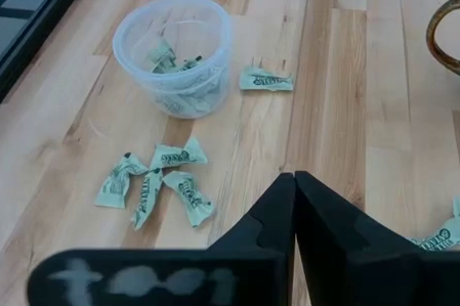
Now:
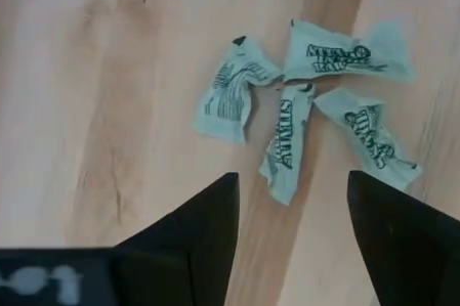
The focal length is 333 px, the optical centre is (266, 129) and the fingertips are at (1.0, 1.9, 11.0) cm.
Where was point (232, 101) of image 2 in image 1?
[118, 183]
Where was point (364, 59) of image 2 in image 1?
[186, 158]
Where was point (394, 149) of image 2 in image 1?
[202, 199]
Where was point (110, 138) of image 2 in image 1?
[37, 215]
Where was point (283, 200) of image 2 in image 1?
[140, 229]
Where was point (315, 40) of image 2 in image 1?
[165, 152]
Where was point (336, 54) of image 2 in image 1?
[174, 157]
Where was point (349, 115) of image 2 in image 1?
[180, 185]
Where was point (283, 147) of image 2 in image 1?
[143, 200]
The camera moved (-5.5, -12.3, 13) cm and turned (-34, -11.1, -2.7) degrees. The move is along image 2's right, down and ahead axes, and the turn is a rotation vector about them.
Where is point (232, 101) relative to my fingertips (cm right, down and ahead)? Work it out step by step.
Same point in image 1: (118, 183)
Lens distortion: small
Without the rotation = (118, 183) rotated by (34, 11.1, 2.7) degrees = (184, -28)
Disparity in y = -28 − 101 = -129 px
Pixels from centre = -28 − 129 = -157 px
Depth = (focal length × move down − pixels from centre × move ahead) ÷ disparity = (333 × (-12.3) − (-157) × 13) ÷ (-129) = (-4095.9 − (-2041)) ÷ (-129) = -2054.9 ÷ (-129) = 15.9 cm
Right of the camera = (x − centre x) × depth ÷ focal length = (232 − 266) × 15.9 ÷ 333 = -1.6 cm
Down from the camera = (y − centre y) × depth ÷ focal length = (101 − 129) × 15.9 ÷ 333 = -1.3 cm
From the fingertips = (right, down, depth) − fingertips = (-1.6, -1.3, 15.9) − (1.0, 1.9, 11.0) = (-2.6, -3.2, 4.9) cm
Between the fingers? no
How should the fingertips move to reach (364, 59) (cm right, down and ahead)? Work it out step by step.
Same point in image 1: (186, 158)
Lens distortion: small
Without the rotation = (186, 158) rotated by (34, 11.1, 2.7) degrees = (251, -57)
Disparity in y = -57 − 59 = -116 px
Pixels from centre = -57 − 129 = -186 px
Depth = (focal length × move down − pixels from centre × move ahead) ÷ disparity = (333 × (-12.3) − (-186) × 13) ÷ (-116) = (-4095.9 − (-2418)) ÷ (-116) = -1677.9 ÷ (-116) = 14.5 cm
Right of the camera = (x − centre x) × depth ÷ focal length = (364 − 266) × 14.5 ÷ 333 = 4.3 cm
Down from the camera = (y − centre y) × depth ÷ focal length = (59 − 129) × 14.5 ÷ 333 = -3.0 cm
From the fingertips = (right, down, depth) − fingertips = (4.3, -3.0, 14.5) − (1.0, 1.9, 11.0) = (3.3, -4.9, 3.5) cm
Between the fingers? no
